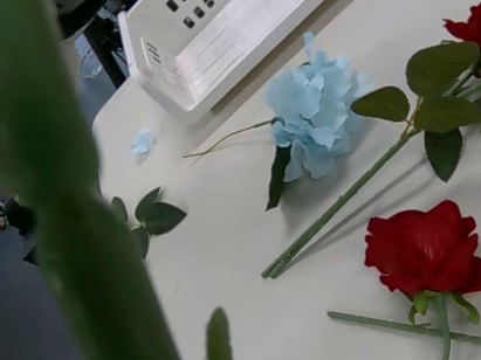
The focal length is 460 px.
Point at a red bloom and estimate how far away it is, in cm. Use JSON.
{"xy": [439, 249], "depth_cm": 31.5}
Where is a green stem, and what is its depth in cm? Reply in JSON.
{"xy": [260, 124], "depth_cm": 60.0}
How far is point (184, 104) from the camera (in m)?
0.663
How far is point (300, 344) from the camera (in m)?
0.415
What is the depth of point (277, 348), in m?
0.428
